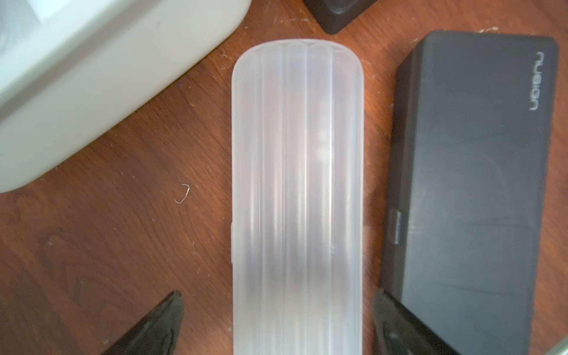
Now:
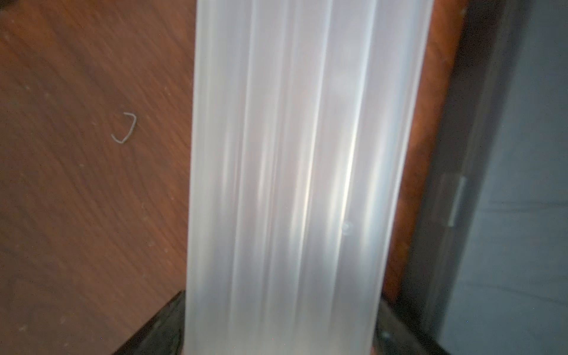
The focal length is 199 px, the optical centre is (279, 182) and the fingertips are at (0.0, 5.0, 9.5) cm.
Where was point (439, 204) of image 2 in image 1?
[390, 229]
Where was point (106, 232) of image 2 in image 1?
[167, 265]
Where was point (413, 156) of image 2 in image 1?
[374, 196]
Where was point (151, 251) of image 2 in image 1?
[198, 277]
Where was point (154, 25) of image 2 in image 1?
[200, 130]
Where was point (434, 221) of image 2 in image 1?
[389, 241]
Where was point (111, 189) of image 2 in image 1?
[172, 234]
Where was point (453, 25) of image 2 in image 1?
[387, 113]
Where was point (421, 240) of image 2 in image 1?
[385, 255]
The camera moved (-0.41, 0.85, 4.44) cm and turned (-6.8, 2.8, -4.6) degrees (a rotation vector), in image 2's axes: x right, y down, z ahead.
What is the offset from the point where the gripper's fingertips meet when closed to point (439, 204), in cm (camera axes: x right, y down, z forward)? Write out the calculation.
Same point in image 1: (390, 229)
Lens distortion: small
With the camera's turn undone = (390, 229) rotated by (6.8, -2.8, 4.6) degrees = (372, 212)
Disparity in x = 372 − 439 = -67 px
Pixels from centre = 372 − 279 = 93 px
Depth = (focal length × move right − pixels from centre × move ahead) ÷ disparity = (199 × (-0.41) − 93 × 4.44) ÷ (-67) = (-81.59 − 412.92) ÷ (-67) = -494.51 ÷ (-67) = 7.4 cm
Right of the camera = (x − centre x) × depth ÷ focal length = (439 − 279) × 7.4 ÷ 199 = 5.9 cm
Down from the camera = (y − centre y) × depth ÷ focal length = (204 − 182) × 7.4 ÷ 199 = 0.8 cm
Offset = (right, down, depth) − fingertips = (5.9, 0.8, 7.4) − (0.0, 5.0, 9.5) = (5.9, -4.2, -2.1) cm
Between the fingers? no
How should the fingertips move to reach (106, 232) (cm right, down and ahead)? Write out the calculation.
Same point in image 1: (167, 265)
Lens distortion: small
With the camera's turn undone = (167, 265) rotated by (6.8, -2.8, 4.6) degrees = (153, 231)
Disparity in x = 153 − 106 = 47 px
Pixels from centre = 153 − 279 = -126 px
Depth = (focal length × move right − pixels from centre × move ahead) ÷ disparity = (199 × (-0.41) − (-126) × 4.44) ÷ 47 = (-81.59 − (-559.44)) ÷ 47 = 477.85 ÷ 47 = 10.2 cm
Right of the camera = (x − centre x) × depth ÷ focal length = (106 − 279) × 10.2 ÷ 199 = -8.9 cm
Down from the camera = (y − centre y) × depth ÷ focal length = (232 − 182) × 10.2 ÷ 199 = 2.6 cm
Offset = (right, down, depth) − fingertips = (-8.9, 2.6, 10.2) − (0.0, 5.0, 9.5) = (-8.9, -2.4, 0.7) cm
Between the fingers? no
